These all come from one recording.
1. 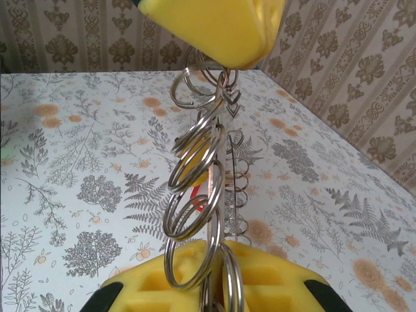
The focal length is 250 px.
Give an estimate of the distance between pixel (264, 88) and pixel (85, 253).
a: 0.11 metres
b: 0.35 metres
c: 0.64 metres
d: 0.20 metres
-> c
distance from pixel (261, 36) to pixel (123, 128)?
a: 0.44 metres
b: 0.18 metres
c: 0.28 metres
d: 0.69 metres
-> a
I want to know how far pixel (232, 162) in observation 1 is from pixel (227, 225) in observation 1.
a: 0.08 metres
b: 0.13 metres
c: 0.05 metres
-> b
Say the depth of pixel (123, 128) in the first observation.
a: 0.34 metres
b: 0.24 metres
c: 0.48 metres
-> c
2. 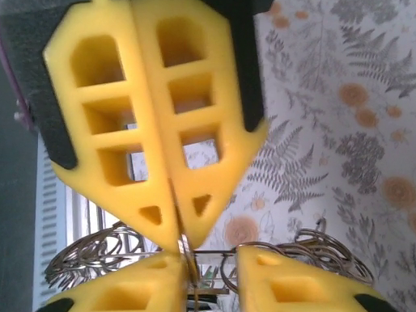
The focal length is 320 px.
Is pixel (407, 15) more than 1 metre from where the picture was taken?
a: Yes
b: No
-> b
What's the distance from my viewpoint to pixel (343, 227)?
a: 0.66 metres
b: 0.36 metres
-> b
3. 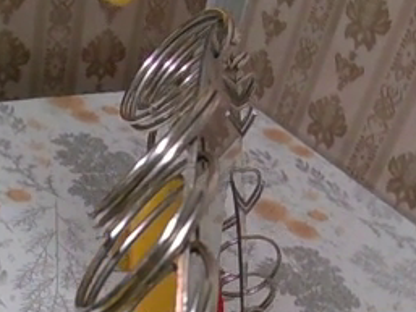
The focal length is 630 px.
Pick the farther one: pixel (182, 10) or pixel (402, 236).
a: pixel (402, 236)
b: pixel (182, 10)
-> b
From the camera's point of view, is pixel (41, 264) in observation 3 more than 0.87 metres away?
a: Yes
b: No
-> b
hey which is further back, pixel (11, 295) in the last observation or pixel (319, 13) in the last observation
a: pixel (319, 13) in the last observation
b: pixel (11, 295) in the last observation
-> a
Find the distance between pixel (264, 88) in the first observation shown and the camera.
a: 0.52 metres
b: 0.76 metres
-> b
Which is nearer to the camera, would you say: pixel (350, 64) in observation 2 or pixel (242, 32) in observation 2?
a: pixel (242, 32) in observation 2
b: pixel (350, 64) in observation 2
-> a
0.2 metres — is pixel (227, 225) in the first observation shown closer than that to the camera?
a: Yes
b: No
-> b
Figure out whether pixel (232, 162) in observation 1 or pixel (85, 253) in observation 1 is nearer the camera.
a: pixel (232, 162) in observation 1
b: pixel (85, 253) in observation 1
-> b
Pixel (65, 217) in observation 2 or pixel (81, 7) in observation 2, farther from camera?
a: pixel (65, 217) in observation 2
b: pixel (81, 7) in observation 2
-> a
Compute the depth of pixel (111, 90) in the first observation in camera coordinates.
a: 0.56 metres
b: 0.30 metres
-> a
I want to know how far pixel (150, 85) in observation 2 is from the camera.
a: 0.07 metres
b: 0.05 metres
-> a
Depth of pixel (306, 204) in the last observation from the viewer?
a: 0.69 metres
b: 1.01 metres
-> a
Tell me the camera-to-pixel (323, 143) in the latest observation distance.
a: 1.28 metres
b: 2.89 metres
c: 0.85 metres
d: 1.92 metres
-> c
